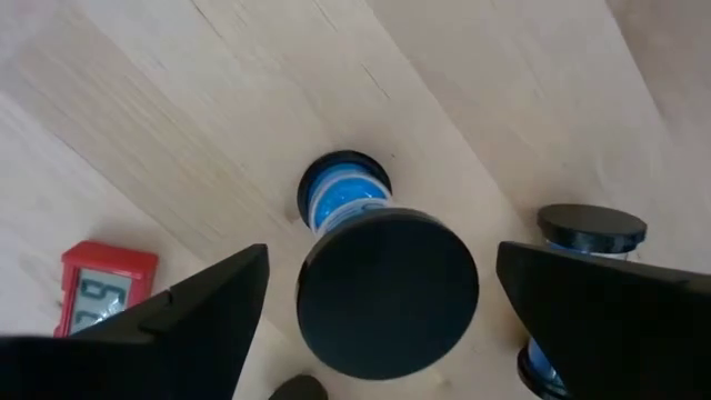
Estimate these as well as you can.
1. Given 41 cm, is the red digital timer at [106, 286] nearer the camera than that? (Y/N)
Y
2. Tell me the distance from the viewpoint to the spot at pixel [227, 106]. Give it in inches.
That's 6.5 in.
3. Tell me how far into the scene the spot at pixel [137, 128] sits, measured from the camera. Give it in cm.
The spot at pixel [137, 128] sits about 16.2 cm away.
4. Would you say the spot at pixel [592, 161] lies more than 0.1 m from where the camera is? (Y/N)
Y
